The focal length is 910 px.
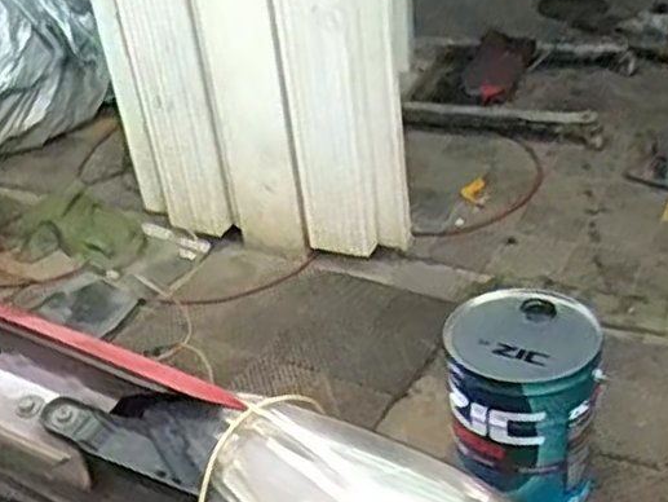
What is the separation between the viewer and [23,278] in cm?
283.8

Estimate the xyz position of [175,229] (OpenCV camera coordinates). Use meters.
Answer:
(-0.492, -0.065, 2.834)

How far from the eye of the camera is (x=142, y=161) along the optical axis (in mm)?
2880

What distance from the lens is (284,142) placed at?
251.4 cm

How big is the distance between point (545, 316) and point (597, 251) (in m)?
0.79

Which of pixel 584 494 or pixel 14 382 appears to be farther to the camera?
pixel 584 494

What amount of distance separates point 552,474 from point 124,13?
168.3 centimetres

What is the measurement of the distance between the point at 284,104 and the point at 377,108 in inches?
10.58

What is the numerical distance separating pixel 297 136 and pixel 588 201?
0.84 m

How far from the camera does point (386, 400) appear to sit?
2.11 meters

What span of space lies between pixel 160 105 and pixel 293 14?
61.7 centimetres

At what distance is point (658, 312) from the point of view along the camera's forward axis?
2.18 meters

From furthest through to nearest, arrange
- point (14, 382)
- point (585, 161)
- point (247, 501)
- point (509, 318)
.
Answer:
point (585, 161)
point (509, 318)
point (14, 382)
point (247, 501)

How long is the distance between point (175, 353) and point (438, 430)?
66.1 cm

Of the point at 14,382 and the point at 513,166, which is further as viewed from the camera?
the point at 513,166

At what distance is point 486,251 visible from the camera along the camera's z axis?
2.51 meters

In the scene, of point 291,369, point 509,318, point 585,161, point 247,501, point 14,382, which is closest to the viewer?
point 247,501

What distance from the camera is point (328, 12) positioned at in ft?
7.12

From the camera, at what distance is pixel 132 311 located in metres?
2.57

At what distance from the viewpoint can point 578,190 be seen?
2.65 m

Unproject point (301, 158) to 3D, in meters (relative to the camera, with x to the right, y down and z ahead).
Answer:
(-0.088, -0.252, 2.517)

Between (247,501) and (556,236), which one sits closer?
(247,501)

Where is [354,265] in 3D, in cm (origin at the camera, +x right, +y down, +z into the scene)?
(6.0, 4.4, 266.4)
